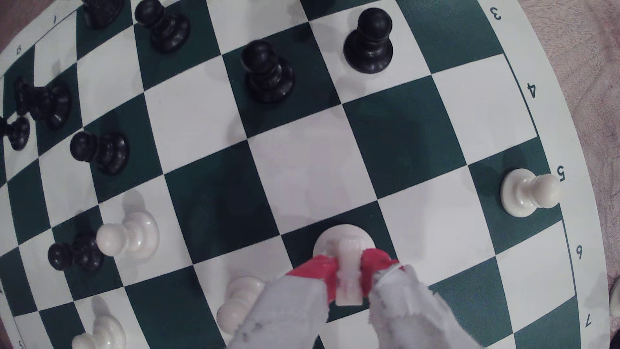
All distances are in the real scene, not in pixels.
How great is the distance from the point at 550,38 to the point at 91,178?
219mm

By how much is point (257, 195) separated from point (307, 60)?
0.055 meters

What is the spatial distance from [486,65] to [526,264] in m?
0.083

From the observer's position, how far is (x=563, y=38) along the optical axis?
146mm

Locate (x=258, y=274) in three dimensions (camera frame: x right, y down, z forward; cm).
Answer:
(-2.5, 3.4, 14.3)

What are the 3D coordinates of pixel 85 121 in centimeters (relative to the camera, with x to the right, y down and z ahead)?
(-11.0, -2.8, 14.9)

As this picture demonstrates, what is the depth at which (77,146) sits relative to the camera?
0.117 metres

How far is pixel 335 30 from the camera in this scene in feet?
0.483

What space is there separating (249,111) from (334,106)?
0.032m

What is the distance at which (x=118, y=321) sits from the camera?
0.144 metres

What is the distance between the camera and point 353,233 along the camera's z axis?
0.455 ft

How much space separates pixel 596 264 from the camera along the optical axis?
139 mm

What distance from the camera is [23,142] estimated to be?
14.8cm

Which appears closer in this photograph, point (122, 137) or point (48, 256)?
point (48, 256)

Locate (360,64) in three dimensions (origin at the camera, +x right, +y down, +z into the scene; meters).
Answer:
(0.013, -0.044, 0.142)

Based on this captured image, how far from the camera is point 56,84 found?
0.151 metres

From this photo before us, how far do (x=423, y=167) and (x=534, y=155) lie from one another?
0.164ft

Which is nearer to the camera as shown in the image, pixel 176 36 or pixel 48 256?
pixel 48 256

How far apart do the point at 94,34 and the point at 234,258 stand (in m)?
0.131

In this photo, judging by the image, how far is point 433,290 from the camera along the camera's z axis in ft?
0.463
